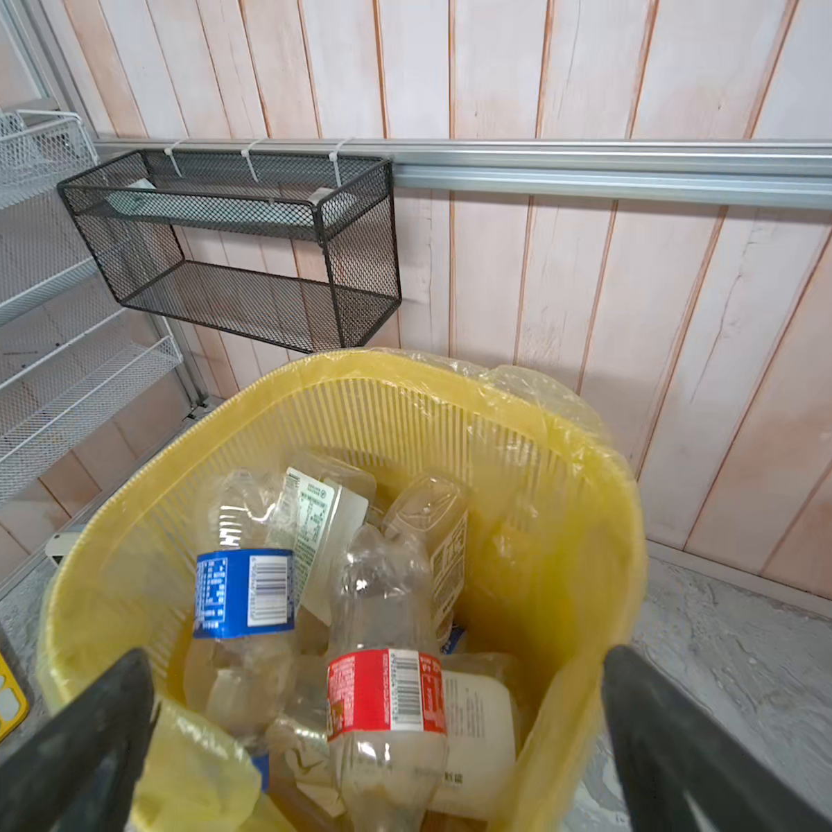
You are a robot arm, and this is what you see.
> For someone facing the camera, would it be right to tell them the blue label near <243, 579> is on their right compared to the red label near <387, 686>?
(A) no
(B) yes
(B) yes
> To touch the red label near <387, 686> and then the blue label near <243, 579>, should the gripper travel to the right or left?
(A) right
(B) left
(B) left
